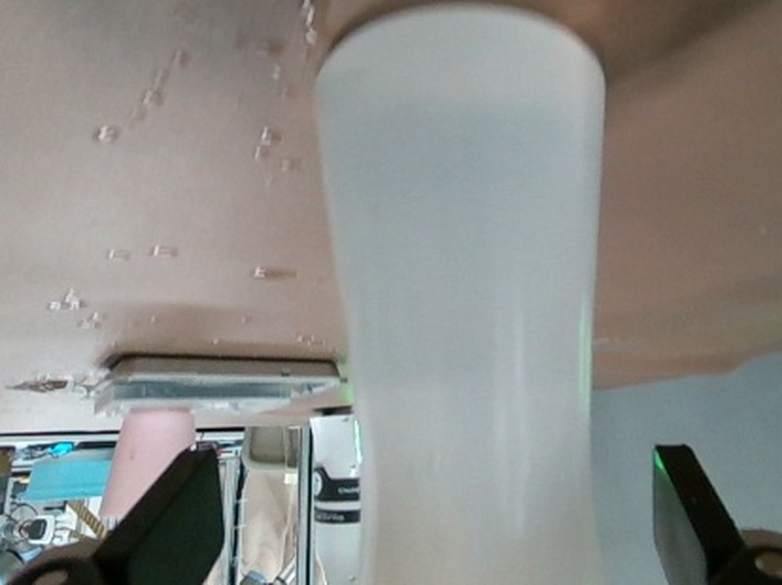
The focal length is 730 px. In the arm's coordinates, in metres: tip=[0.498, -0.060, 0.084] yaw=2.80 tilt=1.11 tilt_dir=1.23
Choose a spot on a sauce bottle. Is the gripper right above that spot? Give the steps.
Sauce bottle: at (463, 336)
Going straight down, the gripper lands at: (437, 91)
Error right in the picture ≈ 0.007 m
Error up in the picture ≈ 0.023 m, after correcting for the viewing angle (in raw pixels, the point is below the landing spot)
Picture right, in the arm's axes = (cos(yaw), sin(yaw)) = (cos(2.80), sin(2.80)) = (-0.942, 0.335)
Picture up, in the arm's axes = (-sin(yaw), cos(yaw)) = (-0.335, -0.942)
Move = error right · picture right + error up · picture up = 0.007 · (-0.942, 0.335) + 0.023 · (-0.335, -0.942) = (-0.014, -0.019) m
New position = tip + move = (0.498, -0.060) + (-0.014, -0.019) = (0.484, -0.079) m
Length of the move = √((-0.014)² + (-0.019)²) = 0.024 m
Lined up (within 0.02 m)? 0.024 ≥ 0.02, so no
